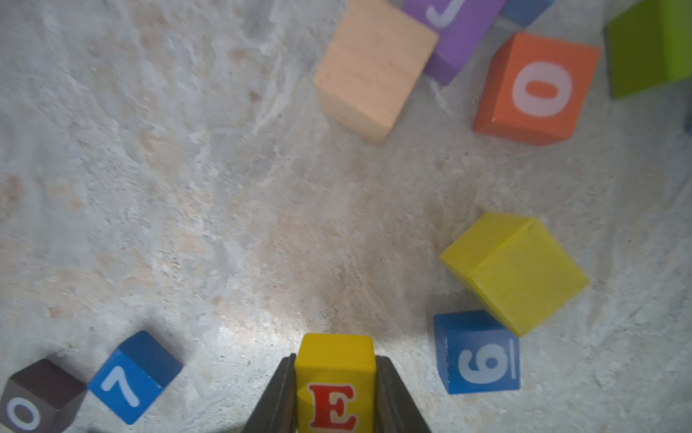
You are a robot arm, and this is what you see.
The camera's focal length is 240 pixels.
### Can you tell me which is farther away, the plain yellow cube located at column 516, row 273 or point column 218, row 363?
point column 218, row 363

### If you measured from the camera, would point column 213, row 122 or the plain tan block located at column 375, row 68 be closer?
the plain tan block located at column 375, row 68

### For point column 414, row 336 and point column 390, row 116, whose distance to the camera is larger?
point column 414, row 336

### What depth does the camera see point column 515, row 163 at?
11 centimeters

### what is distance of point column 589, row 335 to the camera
11 centimeters

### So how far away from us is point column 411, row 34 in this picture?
8 centimeters

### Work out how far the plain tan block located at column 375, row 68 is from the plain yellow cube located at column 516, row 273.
8 centimeters

